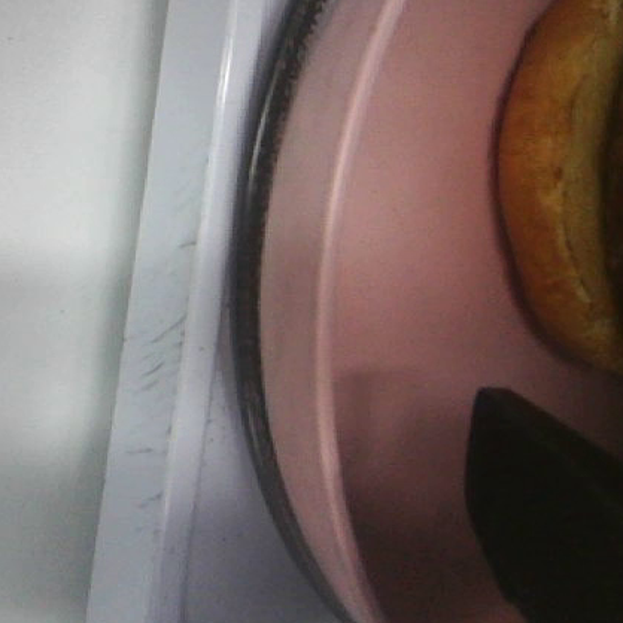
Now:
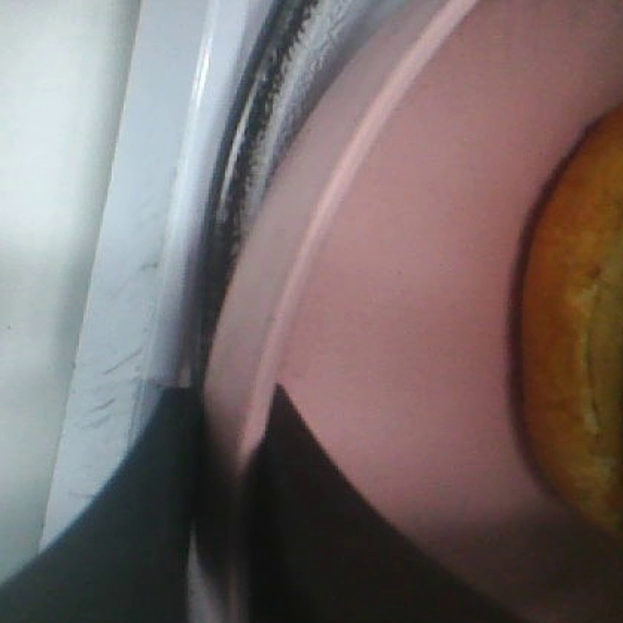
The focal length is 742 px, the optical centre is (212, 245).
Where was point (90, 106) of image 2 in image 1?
[126, 108]
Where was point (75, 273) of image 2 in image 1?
[119, 260]
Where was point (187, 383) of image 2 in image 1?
[231, 348]
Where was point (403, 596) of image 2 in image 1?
on the gripper
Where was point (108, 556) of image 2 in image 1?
on the gripper
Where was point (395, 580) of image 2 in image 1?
on the gripper
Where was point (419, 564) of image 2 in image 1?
on the gripper
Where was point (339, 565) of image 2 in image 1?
on the gripper
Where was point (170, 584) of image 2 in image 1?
on the gripper
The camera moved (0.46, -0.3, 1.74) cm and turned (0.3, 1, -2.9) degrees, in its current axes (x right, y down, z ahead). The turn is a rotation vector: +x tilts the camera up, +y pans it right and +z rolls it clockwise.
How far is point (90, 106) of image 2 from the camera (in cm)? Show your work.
Same point in image 1: (126, 108)
Lens distortion: small
Corrected for the turn = (126, 108) rotated by (-0.3, -1, 2.9) degrees = (120, 107)
Parallax in x = 120 − 90 = 30 px
Pixels from centre = 120 − 212 = -92 px
Depth = (focal length × move right − pixels from centre × move ahead) / parallax = (742 × 0.46 − (-92) × 1.74) / 30 = (341.32 − (-160.08)) / 30 = 501.4 / 30 = 16.7 cm
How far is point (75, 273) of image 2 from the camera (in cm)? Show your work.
Same point in image 1: (119, 260)
Lens distortion: small
Corrected for the turn = (119, 260) rotated by (-0.3, -1, 2.9) degrees = (105, 259)
Parallax in x = 105 − 75 = 30 px
Pixels from centre = 105 − 212 = -107 px
Depth = (focal length × move right − pixels from centre × move ahead) / parallax = (742 × 0.46 − (-107) × 1.74) / 30 = (341.32 − (-186.18)) / 30 = 527.5 / 30 = 17.6 cm
